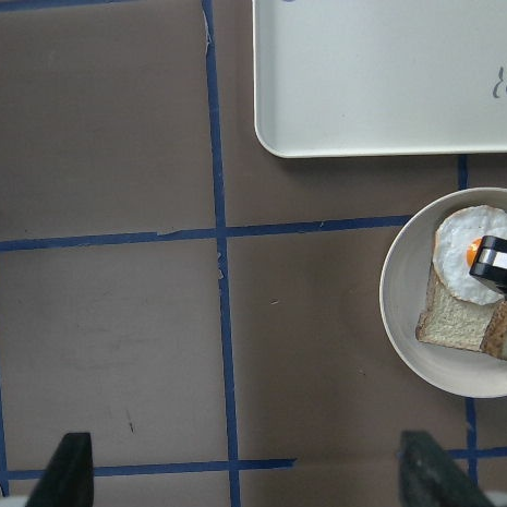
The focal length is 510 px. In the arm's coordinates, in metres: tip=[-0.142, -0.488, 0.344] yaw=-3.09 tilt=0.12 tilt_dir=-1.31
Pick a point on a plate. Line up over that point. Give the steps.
Plate: at (465, 373)
Going straight down, the gripper lands at: (226, 320)
Gap right in the image ≈ 0.230 m
Gap up in the image ≈ -0.055 m
Image right, in the arm's axes = (cos(yaw), sin(yaw)) = (cos(-3.09), sin(-3.09)) = (-0.999, -0.052)
Image up, in the arm's axes = (-sin(yaw), cos(yaw)) = (0.052, -0.999)
Move = gap right * image right + gap up * image up = 0.230 * (-0.999, -0.052) + (-0.055) * (0.052, -0.999) = (-0.233, 0.043) m
Target = tip + move = (-0.142, -0.488) + (-0.233, 0.043) = (-0.375, -0.445) m
Distance to move = sqrt((-0.233)^2 + 0.043^2) = 0.237 m
Lined up already (within 0.02 m)? 0.237 >= 0.02, so no
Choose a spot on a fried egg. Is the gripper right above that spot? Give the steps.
Fried egg: at (459, 233)
Going straight down, the gripper lands at: (226, 320)
Gap right in the image ≈ 0.218 m
Gap up in the image ≈ 0.080 m
Image right, in the arm's axes = (cos(yaw), sin(yaw)) = (cos(-3.09), sin(-3.09)) = (-0.999, -0.052)
Image up, in the arm's axes = (-sin(yaw), cos(yaw)) = (0.052, -0.999)
Move = gap right * image right + gap up * image up = 0.218 * (-0.999, -0.052) + 0.080 * (0.052, -0.999) = (-0.214, -0.091) m
Target = tip + move = (-0.142, -0.488) + (-0.214, -0.091) = (-0.356, -0.579) m
Distance to move = sqrt((-0.214)^2 + (-0.091)^2) = 0.233 m
Lined up (within 0.02 m)? 0.233 >= 0.02, so no
